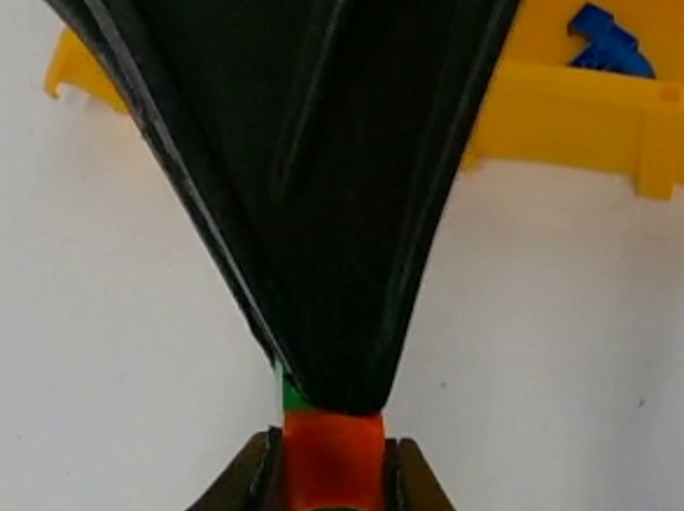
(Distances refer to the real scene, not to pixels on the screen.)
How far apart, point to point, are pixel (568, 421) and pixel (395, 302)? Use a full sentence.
The actual distance between pixel (568, 421) and pixel (395, 302) is close to 25.4 centimetres.
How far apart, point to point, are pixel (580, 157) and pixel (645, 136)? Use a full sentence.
The actual distance between pixel (580, 157) and pixel (645, 136) is close to 4.6 centimetres.
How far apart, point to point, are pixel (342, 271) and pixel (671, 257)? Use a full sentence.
The actual distance between pixel (342, 271) and pixel (671, 257) is close to 28.9 centimetres.
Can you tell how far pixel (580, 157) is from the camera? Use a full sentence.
The camera depth at pixel (580, 157) is 40.5 centimetres.
